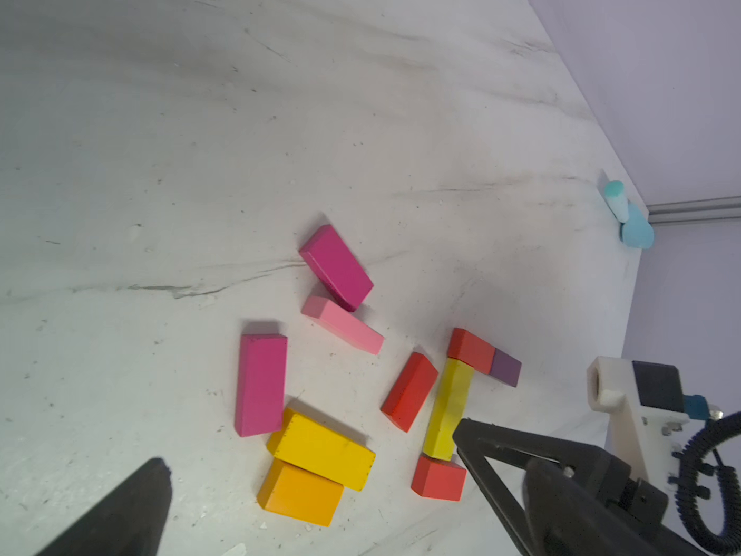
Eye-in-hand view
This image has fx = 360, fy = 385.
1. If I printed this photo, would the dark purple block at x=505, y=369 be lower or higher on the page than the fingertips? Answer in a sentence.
The dark purple block at x=505, y=369 is higher in the photo.
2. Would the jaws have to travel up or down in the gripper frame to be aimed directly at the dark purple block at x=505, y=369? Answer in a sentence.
For pointing at the dark purple block at x=505, y=369, the required vertical shift in the end effector's frame is down.
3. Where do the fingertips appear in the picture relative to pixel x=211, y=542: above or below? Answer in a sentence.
The fingertips appear above pixel x=211, y=542 in the picture.
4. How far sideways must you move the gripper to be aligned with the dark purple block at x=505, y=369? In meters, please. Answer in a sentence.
In the left-right direction, the dark purple block at x=505, y=369 is displaced from the claw by 0.175 m right.
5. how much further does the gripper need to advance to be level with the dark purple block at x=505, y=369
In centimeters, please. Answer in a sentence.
The approach-axis offset between the TCP and the dark purple block at x=505, y=369 is 25.3 cm.
